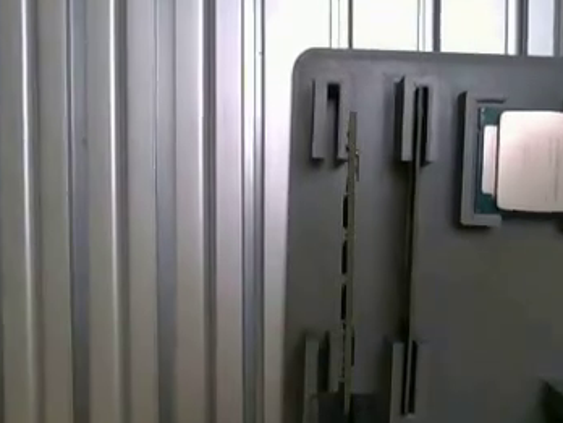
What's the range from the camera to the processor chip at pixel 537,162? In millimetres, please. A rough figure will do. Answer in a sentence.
It's 266 millimetres away.
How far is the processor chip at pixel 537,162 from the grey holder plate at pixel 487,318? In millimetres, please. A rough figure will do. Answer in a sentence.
I get 71 millimetres.
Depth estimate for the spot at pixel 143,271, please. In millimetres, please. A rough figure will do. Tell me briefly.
290 millimetres, roughly.
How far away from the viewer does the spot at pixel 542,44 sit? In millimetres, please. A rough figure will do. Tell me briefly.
Around 286 millimetres.
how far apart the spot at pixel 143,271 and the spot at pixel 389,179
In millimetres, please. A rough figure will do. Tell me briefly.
Just about 118 millimetres.
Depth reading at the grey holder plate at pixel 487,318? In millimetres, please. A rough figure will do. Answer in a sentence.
It's roughly 281 millimetres from the lens.
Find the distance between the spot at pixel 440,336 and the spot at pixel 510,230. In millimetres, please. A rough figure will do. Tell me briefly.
56 millimetres
